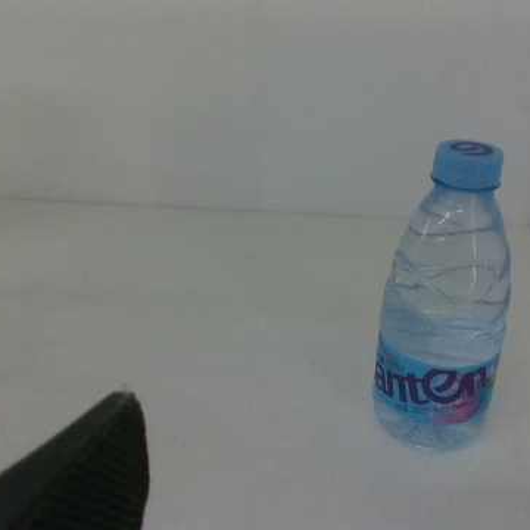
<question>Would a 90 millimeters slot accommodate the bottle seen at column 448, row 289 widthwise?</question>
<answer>yes</answer>
